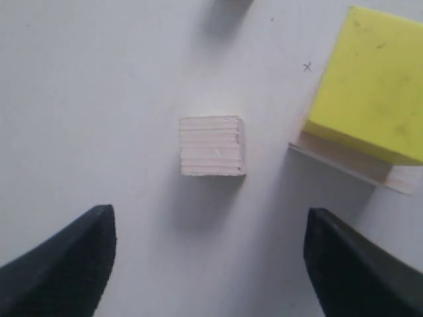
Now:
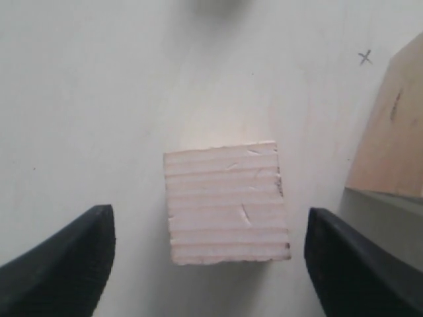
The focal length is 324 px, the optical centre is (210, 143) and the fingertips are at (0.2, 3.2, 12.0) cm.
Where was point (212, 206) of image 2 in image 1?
[203, 147]
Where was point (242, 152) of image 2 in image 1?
[220, 119]
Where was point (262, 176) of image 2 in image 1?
[229, 132]
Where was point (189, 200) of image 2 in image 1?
[191, 143]
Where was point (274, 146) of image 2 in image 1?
[236, 117]
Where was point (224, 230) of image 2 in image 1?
[208, 159]
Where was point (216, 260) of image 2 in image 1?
[202, 174]
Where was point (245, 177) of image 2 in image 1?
[220, 133]
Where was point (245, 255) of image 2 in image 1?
[217, 172]
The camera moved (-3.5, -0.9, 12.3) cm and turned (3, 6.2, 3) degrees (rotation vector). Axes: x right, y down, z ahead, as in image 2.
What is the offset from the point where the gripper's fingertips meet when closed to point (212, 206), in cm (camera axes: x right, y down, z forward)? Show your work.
In image 1: (203, 147)
Lens distortion: small
Corrected for the turn = (203, 147) rotated by (-3, -6.2, -3) degrees = (168, 165)
Parallax in x = 168 − 212 = -44 px
Pixels from centre = 168 − 210 = -42 px
Depth = (focal length × move right − pixels from centre × move ahead) / parallax = (324 × (-3.5) − (-42) × 12.3) / (-44) = (-1134 − (-516.6)) / (-44) = -617.4 / (-44) = 14.0 cm
Right of the camera = (x − centre x) × depth / focal length = (212 − 210) × 14.0 / 324 = 0.1 cm
Down from the camera = (y − centre y) × depth / focal length = (206 − 143) × 14.0 / 324 = 2.7 cm
Offset = (right, down, depth) − fingertips = (0.1, 2.7, 14.0) − (0.2, 3.2, 12.0) = (-0.1, -0.5, 2.0) cm
Between the fingers? no
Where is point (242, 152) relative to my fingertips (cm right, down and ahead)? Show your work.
In image 1: (220, 119)
Lens distortion: small
Corrected for the turn = (220, 119) rotated by (-3, -6.2, -3) degrees = (184, 136)
Parallax in x = 184 − 242 = -58 px
Pixels from centre = 184 − 210 = -26 px
Depth = (focal length × move right − pixels from centre × move ahead) / parallax = (324 × (-3.5) − (-26) × 12.3) / (-58) = (-1134 − (-319.8)) / (-58) = -814.2 / (-58) = 14.0 cm
Right of the camera = (x − centre x) × depth / focal length = (242 − 210) × 14.0 / 324 = 1.4 cm
Down from the camera = (y − centre y) × depth / focal length = (152 − 143) × 14.0 / 324 = 0.4 cm
Offset = (right, down, depth) − fingertips = (1.4, 0.4, 14.0) − (0.2, 3.2, 12.0) = (1.2, -2.8, 2.0) cm
Between the fingers? no
